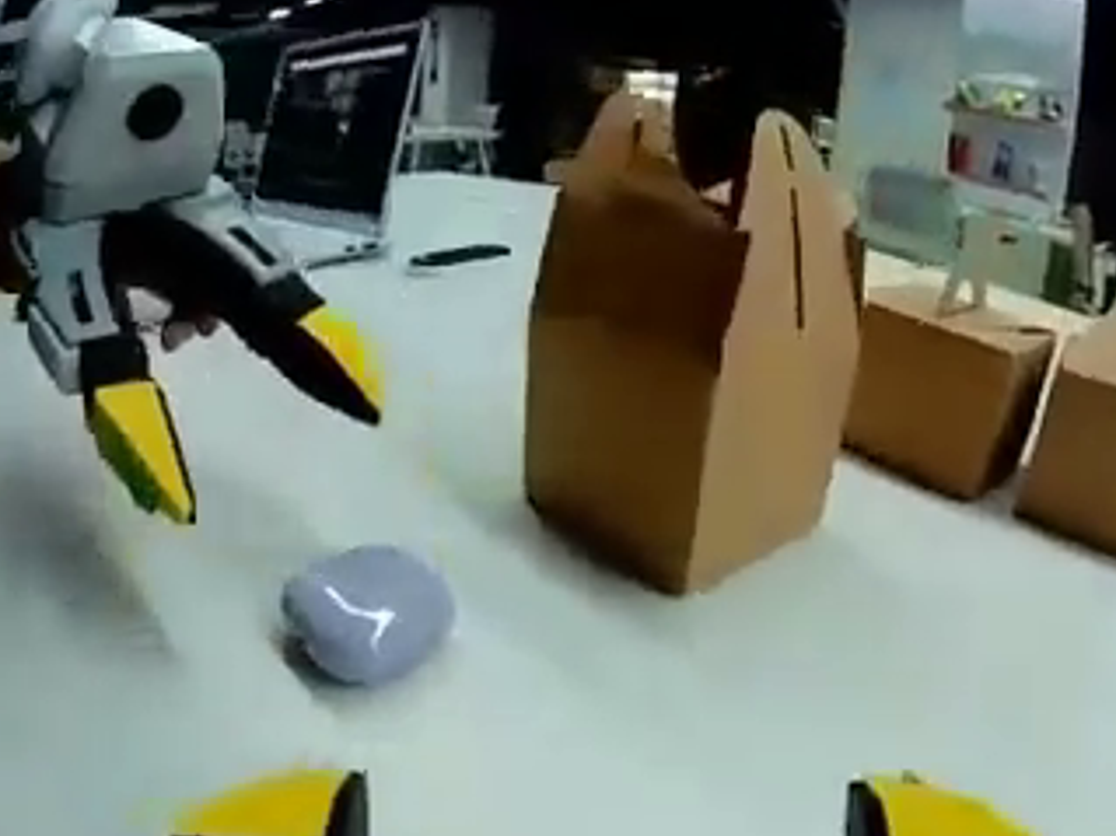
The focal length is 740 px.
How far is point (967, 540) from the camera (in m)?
0.32
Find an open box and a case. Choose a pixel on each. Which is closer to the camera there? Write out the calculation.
Open box: pixel (687, 383), depth ≈ 24.0 cm
Case: pixel (369, 613), depth ≈ 20.8 cm
Comparison: 20.8 < 24.0
Answer: case
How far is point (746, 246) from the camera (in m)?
0.22
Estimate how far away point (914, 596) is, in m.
0.27
